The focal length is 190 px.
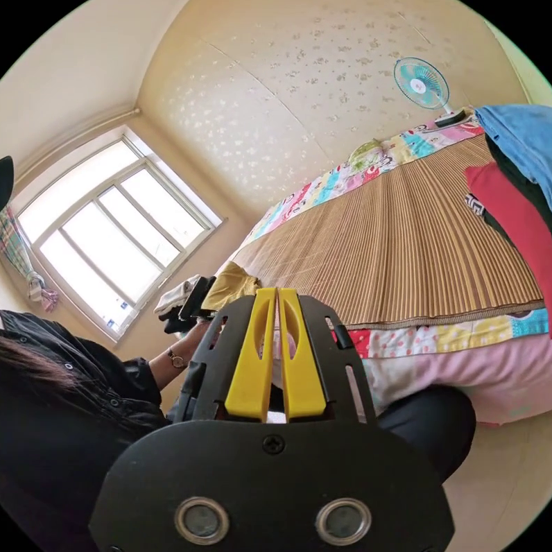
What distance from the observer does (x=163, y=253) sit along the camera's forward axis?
7.037 feet

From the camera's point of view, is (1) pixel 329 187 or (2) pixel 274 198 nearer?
(1) pixel 329 187

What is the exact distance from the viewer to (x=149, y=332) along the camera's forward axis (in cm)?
173.4

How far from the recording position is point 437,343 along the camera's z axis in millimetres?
224

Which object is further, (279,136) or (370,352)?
(279,136)

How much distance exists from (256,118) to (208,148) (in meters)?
0.789

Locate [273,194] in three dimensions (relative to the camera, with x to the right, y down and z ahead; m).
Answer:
(-0.026, -0.969, 2.222)

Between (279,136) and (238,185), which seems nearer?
(279,136)

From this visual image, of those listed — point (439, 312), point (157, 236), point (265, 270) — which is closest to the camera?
point (439, 312)

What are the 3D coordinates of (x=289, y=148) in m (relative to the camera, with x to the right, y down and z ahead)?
(0.138, -1.279, 1.741)

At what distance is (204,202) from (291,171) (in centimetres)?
119.5

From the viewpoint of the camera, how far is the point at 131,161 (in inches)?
78.46

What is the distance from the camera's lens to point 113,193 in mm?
1841

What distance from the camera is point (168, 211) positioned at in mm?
2286

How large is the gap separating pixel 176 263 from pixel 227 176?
126.2cm

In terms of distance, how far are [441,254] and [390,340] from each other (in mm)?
224

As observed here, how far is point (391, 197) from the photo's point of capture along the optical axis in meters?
0.635

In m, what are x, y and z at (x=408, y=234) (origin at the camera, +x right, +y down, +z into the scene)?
(0.343, -0.114, 0.438)

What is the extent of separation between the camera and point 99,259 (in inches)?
64.66

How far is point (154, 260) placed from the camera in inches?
80.09

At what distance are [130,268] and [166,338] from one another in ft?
3.001

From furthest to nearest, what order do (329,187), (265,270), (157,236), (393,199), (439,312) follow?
1. (157,236)
2. (329,187)
3. (265,270)
4. (393,199)
5. (439,312)

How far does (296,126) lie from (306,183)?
0.599m
